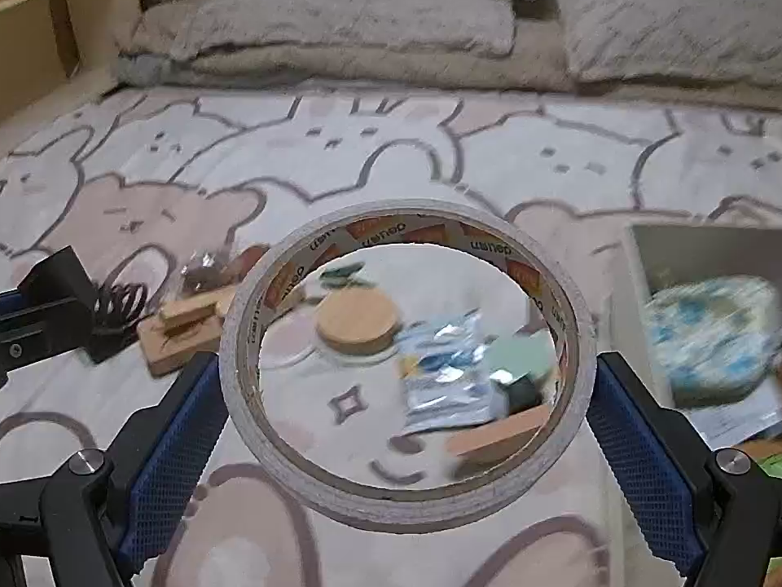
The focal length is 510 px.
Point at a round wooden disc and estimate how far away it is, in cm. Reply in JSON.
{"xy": [357, 318], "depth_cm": 39.1}
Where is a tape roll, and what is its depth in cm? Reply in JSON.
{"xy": [362, 505], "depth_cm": 8.4}
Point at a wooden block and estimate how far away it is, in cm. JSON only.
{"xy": [488, 443], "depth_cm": 28.1}
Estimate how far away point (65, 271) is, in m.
0.161
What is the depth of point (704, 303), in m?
0.279
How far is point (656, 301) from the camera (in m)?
0.309
